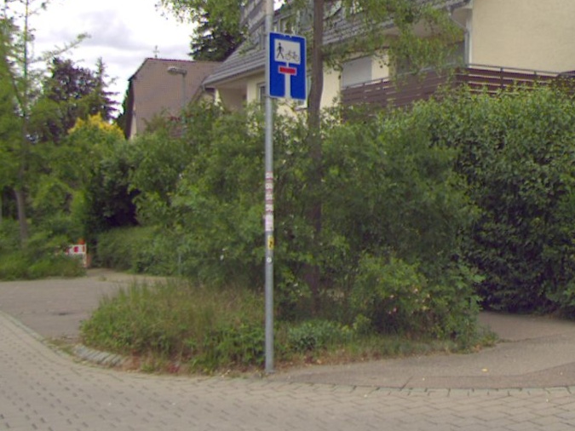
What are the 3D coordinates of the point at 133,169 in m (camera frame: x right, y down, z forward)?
(-1.87, -0.55, 10.43)

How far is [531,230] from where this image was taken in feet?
37.5

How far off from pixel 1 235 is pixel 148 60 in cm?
3312

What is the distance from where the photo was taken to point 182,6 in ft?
36.1

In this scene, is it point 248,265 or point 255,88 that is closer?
point 248,265

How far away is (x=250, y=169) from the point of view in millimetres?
9475

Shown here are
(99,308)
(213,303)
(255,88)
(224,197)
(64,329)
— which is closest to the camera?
(213,303)

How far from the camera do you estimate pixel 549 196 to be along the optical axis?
35.6 feet

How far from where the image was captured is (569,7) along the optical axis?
73.1ft

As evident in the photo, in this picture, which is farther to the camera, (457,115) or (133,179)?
(457,115)

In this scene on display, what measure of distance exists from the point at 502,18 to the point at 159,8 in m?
12.6

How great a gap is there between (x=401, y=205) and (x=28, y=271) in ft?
73.3

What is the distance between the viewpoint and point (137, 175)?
413 inches

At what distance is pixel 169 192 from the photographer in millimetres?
9274

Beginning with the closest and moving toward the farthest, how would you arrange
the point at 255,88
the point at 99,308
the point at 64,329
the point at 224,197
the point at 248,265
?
the point at 248,265 < the point at 99,308 < the point at 224,197 < the point at 64,329 < the point at 255,88

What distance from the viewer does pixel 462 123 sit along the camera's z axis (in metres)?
12.7

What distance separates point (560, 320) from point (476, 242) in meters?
2.18

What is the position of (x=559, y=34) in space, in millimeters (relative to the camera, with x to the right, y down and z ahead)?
(7319, -4702, 22207)

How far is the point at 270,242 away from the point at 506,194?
396 cm

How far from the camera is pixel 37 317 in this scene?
535 inches

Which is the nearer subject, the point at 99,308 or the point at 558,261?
the point at 99,308

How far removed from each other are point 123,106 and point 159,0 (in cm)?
6464

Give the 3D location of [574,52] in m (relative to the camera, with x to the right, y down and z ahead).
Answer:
(7.81, -4.27, 22.43)
